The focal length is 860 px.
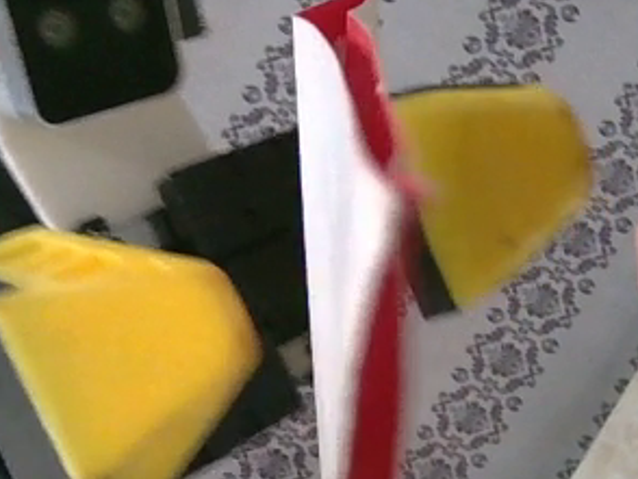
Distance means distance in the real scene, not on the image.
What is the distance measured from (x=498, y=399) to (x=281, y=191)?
21.90 inches

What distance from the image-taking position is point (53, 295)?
13.3 centimetres

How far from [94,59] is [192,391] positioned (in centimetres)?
10.5

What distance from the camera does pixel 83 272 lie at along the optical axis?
0.465 feet

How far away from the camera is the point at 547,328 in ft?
2.401

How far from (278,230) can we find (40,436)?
10.1 cm

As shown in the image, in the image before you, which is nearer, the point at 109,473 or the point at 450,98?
the point at 109,473

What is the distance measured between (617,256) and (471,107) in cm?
57.3

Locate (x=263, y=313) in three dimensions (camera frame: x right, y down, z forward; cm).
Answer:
(-1.4, 1.9, 21.9)

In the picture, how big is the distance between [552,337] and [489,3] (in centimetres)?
28.0

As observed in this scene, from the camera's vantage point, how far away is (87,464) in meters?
0.130

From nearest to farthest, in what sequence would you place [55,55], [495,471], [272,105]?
[55,55] → [272,105] → [495,471]

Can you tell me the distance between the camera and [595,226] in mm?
725

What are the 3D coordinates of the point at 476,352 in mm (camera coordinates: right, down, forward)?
(136, 98, 730)

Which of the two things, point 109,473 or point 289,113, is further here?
point 289,113

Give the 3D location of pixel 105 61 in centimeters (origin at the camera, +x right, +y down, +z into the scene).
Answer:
(-5.0, -4.1, 20.6)

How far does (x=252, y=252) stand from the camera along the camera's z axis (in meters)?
0.220

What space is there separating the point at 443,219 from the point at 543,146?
3.7 centimetres

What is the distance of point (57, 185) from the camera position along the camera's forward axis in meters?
0.212

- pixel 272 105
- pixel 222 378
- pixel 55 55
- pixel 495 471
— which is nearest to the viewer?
pixel 222 378

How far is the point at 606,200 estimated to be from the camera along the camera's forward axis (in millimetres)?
724

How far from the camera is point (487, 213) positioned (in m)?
0.205

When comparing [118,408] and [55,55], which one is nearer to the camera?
[118,408]
